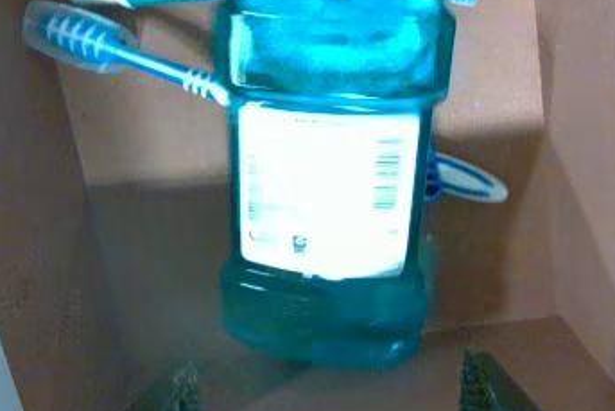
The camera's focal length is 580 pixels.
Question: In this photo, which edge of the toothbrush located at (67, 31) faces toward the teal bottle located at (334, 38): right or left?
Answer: Right.

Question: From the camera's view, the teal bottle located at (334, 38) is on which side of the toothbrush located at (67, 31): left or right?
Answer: Right.

